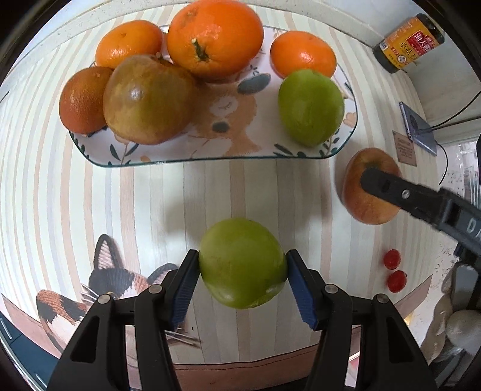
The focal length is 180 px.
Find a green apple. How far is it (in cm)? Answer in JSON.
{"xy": [243, 263], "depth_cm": 9.2}
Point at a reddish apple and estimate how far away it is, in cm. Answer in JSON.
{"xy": [366, 208], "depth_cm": 12.7}
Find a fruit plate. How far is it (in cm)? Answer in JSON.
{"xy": [237, 122], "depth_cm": 14.1}
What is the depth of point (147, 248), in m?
0.139
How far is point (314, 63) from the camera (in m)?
0.103
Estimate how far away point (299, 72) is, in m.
0.102
